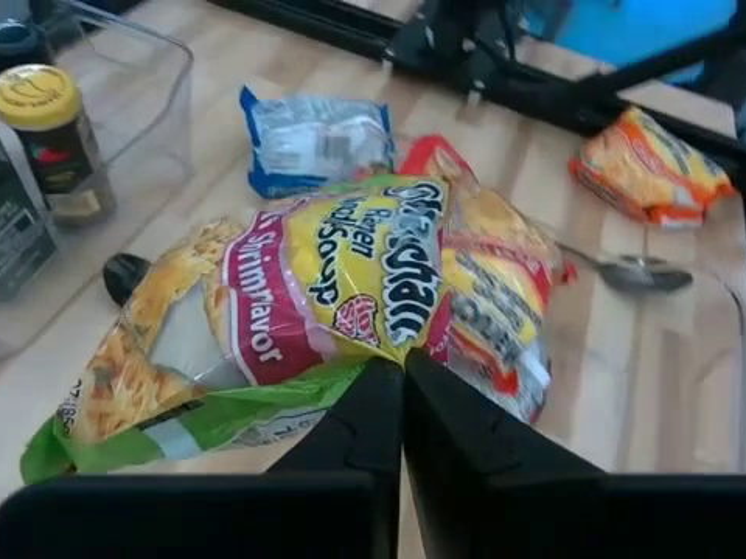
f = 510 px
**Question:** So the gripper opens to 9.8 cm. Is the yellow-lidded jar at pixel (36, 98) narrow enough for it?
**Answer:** Yes

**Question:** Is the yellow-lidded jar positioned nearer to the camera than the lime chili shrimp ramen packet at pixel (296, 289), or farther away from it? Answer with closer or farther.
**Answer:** Farther

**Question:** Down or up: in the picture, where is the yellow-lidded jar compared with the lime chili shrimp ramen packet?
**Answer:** Up

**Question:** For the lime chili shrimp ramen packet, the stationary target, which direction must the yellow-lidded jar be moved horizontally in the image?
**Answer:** Right

